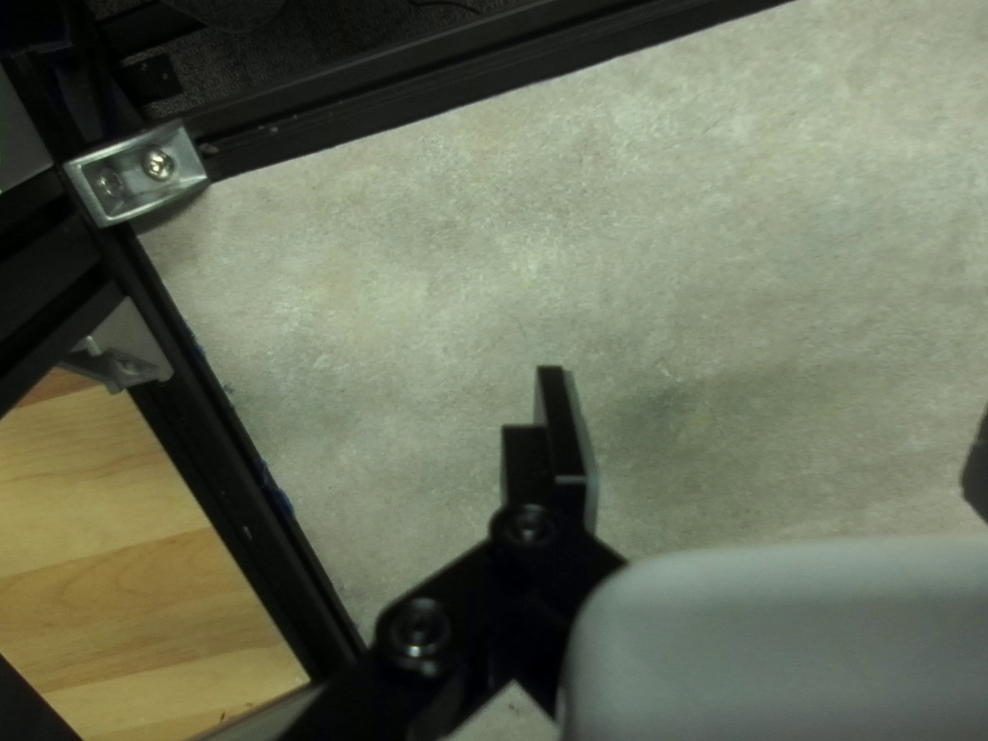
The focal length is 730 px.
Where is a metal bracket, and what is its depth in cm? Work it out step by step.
Position in the image: (140, 173)
Edges: (81, 196), (196, 152)
Apparent size = √((196 − 81)² + (196 − 152)²) = 123 px
True size ≈ 3.4 cm
Distance = focal length × true size / apparent size = 730 × 3.4 / 123 = 20.2 cm
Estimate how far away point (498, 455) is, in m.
0.277
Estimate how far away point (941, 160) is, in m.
0.224
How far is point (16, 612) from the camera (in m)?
0.314
